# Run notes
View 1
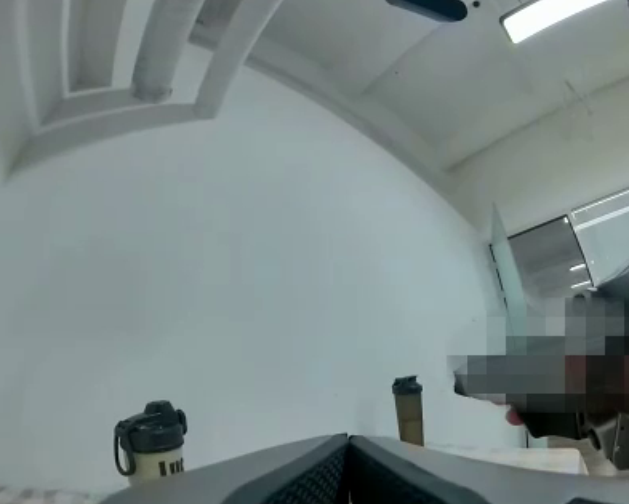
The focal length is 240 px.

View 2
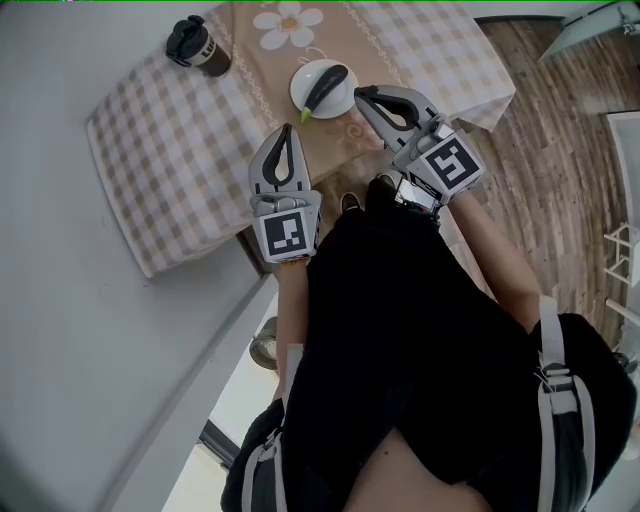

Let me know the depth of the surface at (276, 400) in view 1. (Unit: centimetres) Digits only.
57.1
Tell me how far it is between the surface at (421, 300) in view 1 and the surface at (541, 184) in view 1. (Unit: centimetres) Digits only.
195.1
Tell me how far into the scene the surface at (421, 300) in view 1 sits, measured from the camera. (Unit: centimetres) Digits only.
110.1
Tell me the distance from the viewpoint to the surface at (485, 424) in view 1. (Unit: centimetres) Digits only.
97.0
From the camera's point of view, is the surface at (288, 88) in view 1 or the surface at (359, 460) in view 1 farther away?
surface at (288, 88) in view 1
